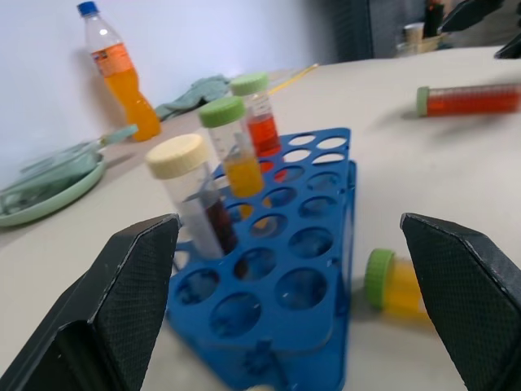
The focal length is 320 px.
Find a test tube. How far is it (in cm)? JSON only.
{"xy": [176, 162], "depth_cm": 16.4}
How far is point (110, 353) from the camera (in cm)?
6.0
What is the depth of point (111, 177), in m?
0.529
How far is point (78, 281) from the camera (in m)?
0.064
